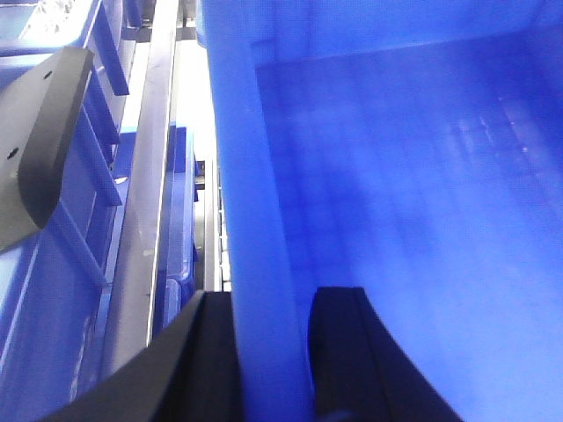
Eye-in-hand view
real distance the bin at pixel <413, 194> to the surface at <309, 107> (centimetres):
10
depth of the bin at pixel <413, 194> (centimetres):
29
closest between the surface at <99, 304> and the surface at <436, 367>:
surface at <436, 367>
